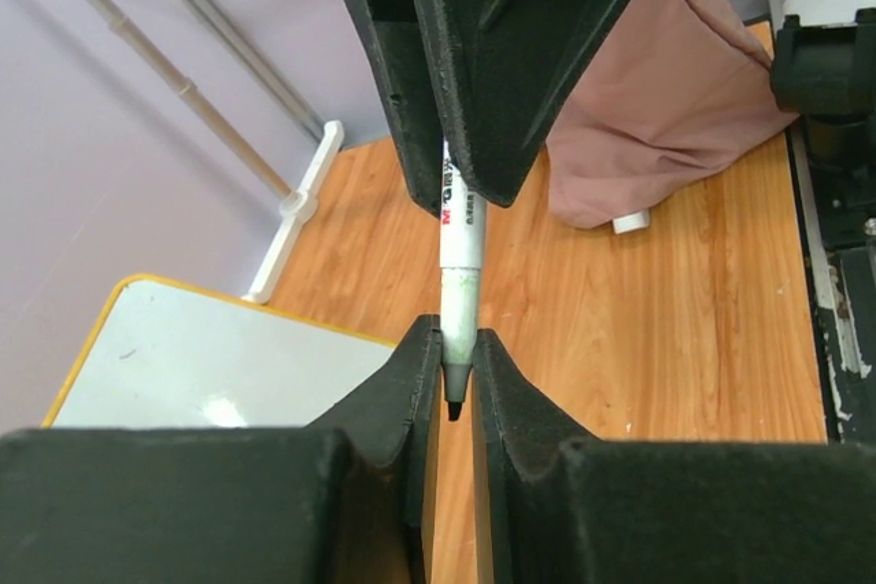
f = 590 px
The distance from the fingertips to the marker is 1.4 inches.
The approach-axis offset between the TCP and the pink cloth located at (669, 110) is 14.3 inches.
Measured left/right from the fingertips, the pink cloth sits 7.1 inches to the right.
